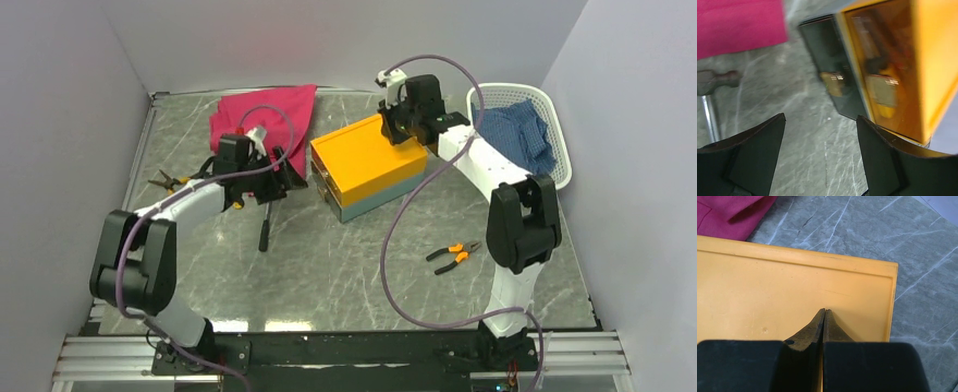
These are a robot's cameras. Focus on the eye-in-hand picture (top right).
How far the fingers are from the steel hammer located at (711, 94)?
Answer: Around 10.8 cm.
